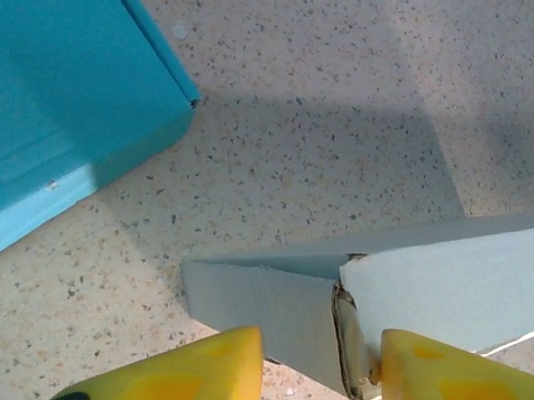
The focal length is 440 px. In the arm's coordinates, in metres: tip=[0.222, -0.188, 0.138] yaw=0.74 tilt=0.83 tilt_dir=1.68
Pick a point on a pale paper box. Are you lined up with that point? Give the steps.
Pale paper box: pixel (494, 282)
Going straight down, the gripper lands at: (169, 305)
Offset right in the picture ~ 0.056 m
Offset up in the picture ~ 0.014 m
Picture right, in the arm's axes = (cos(yaw), sin(yaw)) = (cos(0.74), sin(0.74)) = (0.738, 0.674)
Picture up, in the arm's axes = (-sin(yaw), cos(yaw)) = (-0.674, 0.738)
Move = offset right * picture right + offset up * picture up = 0.056 * (0.738, 0.674) + 0.014 * (-0.674, 0.738) = (0.032, 0.048) m
Goal = tip + move = (0.222, -0.188) + (0.032, 0.048) = (0.254, -0.140) m
Length of the move = sqrt(0.032**2 + 0.048**2) = 0.058 m
Lined up (within 0.02 m)? 0.058 >= 0.02, so no
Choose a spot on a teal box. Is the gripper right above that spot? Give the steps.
Teal box: pixel (45, 91)
Going straight down, the gripper lands at: (169, 305)
Offset right in the picture ~ -0.057 m
Offset up in the picture ~ 0.081 m
Picture right, in the arm's axes = (cos(yaw), sin(yaw)) = (cos(0.74), sin(0.74)) = (0.738, 0.674)
Picture up, in the arm's axes = (-sin(yaw), cos(yaw)) = (-0.674, 0.738)
Move = offset right * picture right + offset up * picture up = -0.057 * (0.738, 0.674) + 0.081 * (-0.674, 0.738) = (-0.097, 0.021) m
Goal = tip + move = (0.222, -0.188) + (-0.097, 0.021) = (0.125, -0.167) m
Length of the move = sqrt((-0.097)**2 + 0.021**2) = 0.099 m
Lined up (within 0.02 m)? 0.099 >= 0.02, so no
